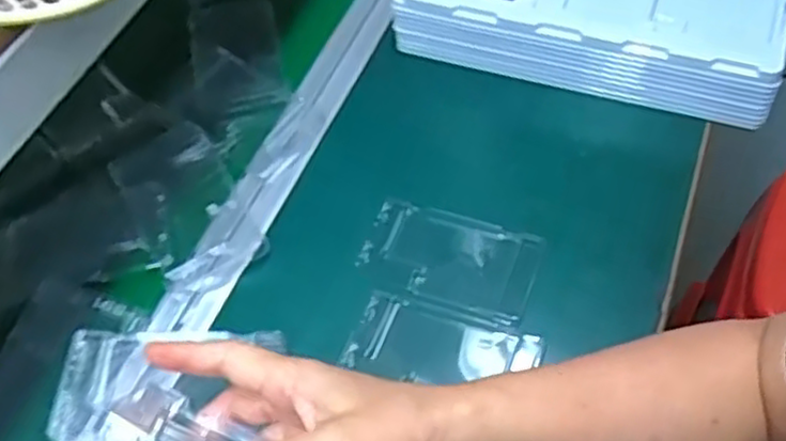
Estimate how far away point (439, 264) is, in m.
0.54
